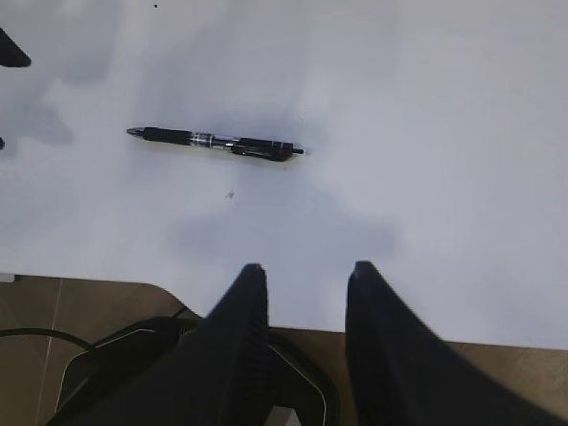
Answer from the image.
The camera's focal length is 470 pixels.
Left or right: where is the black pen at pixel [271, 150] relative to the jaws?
left
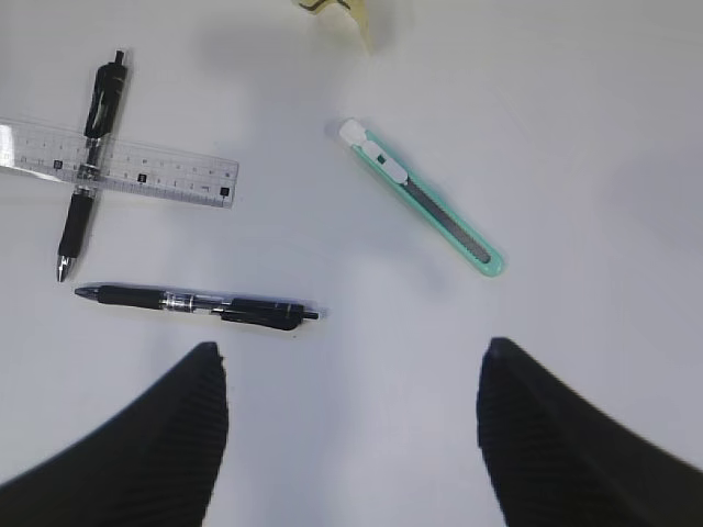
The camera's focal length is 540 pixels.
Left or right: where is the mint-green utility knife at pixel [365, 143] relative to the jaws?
right
